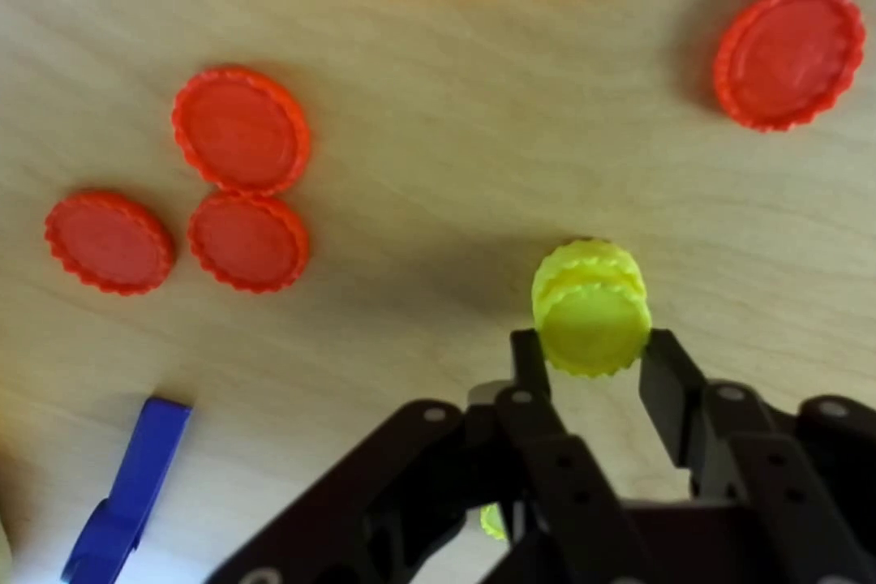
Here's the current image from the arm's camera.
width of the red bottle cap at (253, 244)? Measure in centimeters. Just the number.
3.2
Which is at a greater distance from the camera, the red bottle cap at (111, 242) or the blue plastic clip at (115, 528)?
blue plastic clip
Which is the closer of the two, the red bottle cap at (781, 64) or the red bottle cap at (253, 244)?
red bottle cap at (781, 64)
